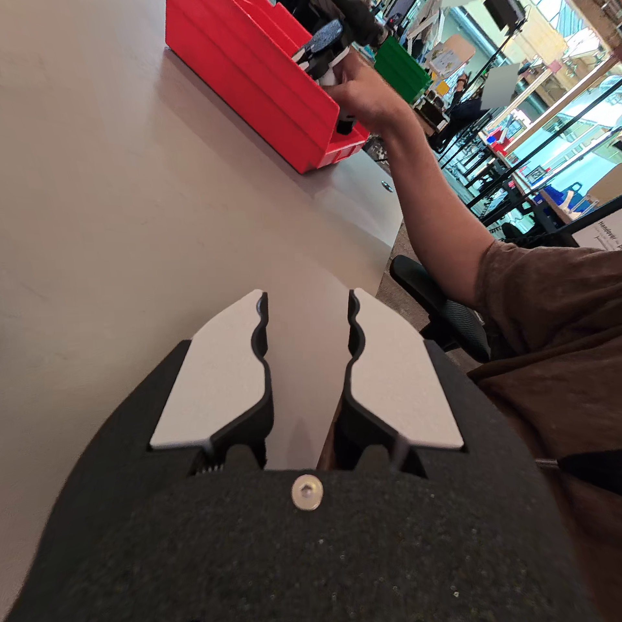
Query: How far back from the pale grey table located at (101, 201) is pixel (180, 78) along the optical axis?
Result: 15.1 cm
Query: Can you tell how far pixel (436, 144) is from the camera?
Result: 303.4 cm
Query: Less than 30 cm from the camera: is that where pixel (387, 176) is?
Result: no
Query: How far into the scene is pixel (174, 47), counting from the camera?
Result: 36.9 cm
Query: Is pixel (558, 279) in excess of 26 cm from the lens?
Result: yes
